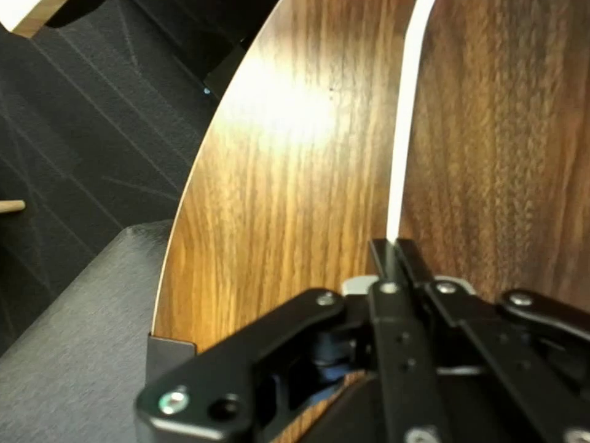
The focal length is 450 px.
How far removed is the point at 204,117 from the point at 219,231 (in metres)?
1.105

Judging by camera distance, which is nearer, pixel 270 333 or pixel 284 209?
pixel 270 333

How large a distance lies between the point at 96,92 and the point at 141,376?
824 mm

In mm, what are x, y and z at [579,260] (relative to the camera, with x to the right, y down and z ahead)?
(132, 18, 205)

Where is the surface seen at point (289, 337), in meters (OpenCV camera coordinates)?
(-0.001, 0.027, 0.104)

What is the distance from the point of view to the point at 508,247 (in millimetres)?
209

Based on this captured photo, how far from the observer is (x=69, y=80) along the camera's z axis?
52.78 inches

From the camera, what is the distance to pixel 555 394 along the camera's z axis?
7.7cm

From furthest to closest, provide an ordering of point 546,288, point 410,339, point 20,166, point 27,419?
point 20,166 → point 27,419 → point 546,288 → point 410,339

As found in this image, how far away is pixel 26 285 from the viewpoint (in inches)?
58.72

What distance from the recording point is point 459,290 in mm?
126

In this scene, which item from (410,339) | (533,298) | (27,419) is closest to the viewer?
(410,339)

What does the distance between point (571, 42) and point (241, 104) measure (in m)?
0.150

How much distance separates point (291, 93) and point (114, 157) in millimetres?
1262

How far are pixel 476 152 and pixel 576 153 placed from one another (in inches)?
1.71

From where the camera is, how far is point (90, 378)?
1015 millimetres

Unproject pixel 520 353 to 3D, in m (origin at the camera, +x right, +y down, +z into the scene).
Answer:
(0.046, 0.027, 0.091)

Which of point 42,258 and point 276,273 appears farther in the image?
point 42,258

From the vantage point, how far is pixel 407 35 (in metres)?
0.202

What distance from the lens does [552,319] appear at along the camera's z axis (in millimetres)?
109

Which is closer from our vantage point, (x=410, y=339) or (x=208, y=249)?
(x=410, y=339)

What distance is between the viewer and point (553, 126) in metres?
0.199

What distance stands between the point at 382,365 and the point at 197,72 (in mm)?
1275
